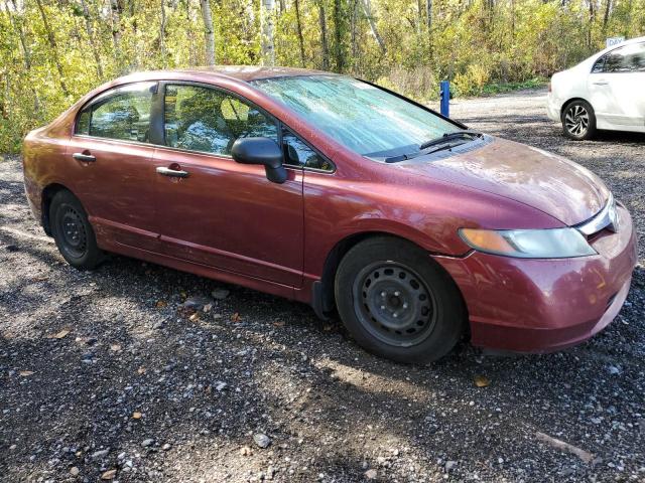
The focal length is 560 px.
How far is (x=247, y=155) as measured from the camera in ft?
10.4

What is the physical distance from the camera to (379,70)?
58.2 ft

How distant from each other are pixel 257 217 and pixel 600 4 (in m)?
25.8

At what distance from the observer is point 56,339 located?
3.73 m

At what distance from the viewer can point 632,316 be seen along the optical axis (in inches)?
142

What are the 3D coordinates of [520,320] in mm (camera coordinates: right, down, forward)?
(955, 381, 2701)

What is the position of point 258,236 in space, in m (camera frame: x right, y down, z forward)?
(-0.40, -0.03, 3.48)

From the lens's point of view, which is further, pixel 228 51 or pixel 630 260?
pixel 228 51

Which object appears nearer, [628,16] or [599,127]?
[599,127]

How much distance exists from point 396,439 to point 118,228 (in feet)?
8.94

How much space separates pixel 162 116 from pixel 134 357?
1.68m

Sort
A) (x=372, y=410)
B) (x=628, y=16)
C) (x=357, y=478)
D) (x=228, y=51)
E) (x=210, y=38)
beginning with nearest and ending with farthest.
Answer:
(x=357, y=478) < (x=372, y=410) < (x=210, y=38) < (x=228, y=51) < (x=628, y=16)

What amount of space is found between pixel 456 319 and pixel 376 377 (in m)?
0.56

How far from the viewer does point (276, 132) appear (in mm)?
3410

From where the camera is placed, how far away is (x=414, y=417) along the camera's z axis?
277 cm

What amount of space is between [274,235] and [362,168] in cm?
70

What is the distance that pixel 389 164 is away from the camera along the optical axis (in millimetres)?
3121

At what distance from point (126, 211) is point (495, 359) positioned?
2.77 m

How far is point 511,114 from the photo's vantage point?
13133mm

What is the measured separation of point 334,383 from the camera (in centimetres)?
307

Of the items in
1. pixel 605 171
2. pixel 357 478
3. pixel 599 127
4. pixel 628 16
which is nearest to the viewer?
pixel 357 478

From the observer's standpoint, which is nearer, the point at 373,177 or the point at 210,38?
the point at 373,177

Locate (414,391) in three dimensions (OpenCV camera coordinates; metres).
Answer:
(0.49, 0.80, 2.96)
